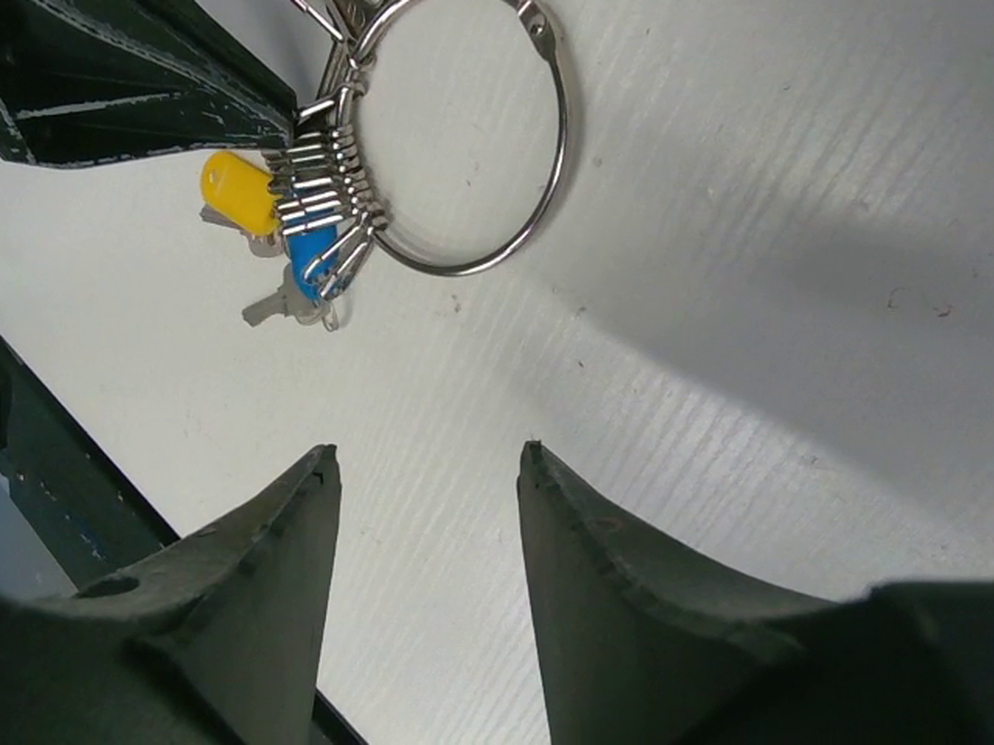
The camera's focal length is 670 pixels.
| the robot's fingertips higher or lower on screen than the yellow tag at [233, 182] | lower |
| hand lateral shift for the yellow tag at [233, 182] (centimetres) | left 7.3 |
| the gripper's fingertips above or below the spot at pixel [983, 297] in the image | below |
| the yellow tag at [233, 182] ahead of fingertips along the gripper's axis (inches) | 5.2 |
